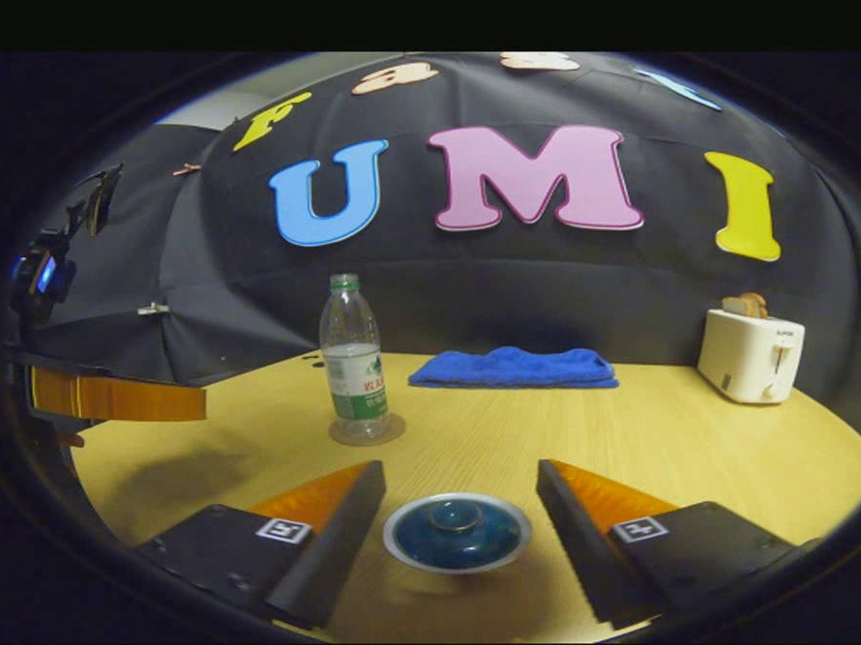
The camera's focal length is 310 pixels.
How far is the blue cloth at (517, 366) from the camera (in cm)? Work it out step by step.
True span ~ 35.7 cm
Edges: (422, 366), (611, 366)
Span in pixels = 611 - 422 = 189 px
Depth = focal length * true span / span in pixels = 310 * 35.7 / 189 = 58.6 cm
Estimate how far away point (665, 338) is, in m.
0.535
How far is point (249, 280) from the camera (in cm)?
72.5
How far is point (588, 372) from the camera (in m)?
0.501
